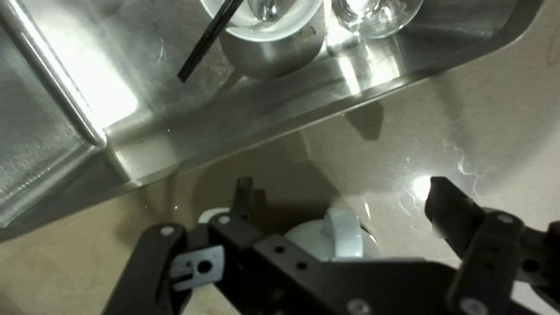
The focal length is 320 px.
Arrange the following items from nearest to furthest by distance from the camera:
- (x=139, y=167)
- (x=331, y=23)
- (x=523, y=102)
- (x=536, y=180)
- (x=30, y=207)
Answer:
1. (x=523, y=102)
2. (x=536, y=180)
3. (x=30, y=207)
4. (x=331, y=23)
5. (x=139, y=167)

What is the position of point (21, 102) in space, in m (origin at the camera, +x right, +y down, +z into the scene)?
(-0.256, -0.055, 0.316)

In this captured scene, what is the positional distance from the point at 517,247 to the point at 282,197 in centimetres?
13.3

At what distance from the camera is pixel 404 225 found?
0.705 feet

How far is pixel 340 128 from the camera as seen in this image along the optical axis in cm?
18.8

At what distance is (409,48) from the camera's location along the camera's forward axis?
32.0 centimetres

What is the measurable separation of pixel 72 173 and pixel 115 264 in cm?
14.2

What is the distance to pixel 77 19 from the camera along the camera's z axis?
33.5 centimetres

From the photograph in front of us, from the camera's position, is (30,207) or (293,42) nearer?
(30,207)

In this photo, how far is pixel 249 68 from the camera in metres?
0.35

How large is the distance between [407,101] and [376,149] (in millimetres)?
33

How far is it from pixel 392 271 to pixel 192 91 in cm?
32.2

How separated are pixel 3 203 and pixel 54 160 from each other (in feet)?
0.23

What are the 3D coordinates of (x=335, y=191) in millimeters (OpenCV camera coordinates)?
(34, 21, 204)

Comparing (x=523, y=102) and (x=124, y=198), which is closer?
(x=523, y=102)

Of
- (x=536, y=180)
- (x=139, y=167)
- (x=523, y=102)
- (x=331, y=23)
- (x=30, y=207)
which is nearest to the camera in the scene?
(x=523, y=102)

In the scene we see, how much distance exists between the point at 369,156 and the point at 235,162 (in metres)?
0.08

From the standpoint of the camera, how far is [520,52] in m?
0.17

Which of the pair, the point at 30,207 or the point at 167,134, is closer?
the point at 30,207

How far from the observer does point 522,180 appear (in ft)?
0.66

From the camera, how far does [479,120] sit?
0.609 ft

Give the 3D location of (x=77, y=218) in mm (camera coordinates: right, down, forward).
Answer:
(-136, 40, 214)

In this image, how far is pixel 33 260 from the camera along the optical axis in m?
0.23
